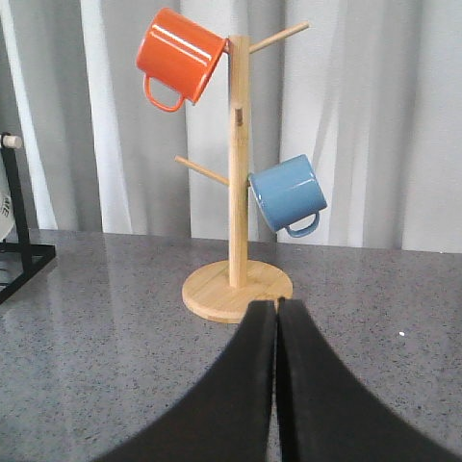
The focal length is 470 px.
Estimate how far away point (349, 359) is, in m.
0.459
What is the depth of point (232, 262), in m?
0.548
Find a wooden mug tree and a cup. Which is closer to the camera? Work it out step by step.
Wooden mug tree: at (220, 289), depth ≈ 55.0 cm
Cup: at (179, 53), depth ≈ 43.7 cm
Depths: 43.7 < 55.0
Closer to the camera: cup
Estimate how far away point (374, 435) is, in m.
0.063
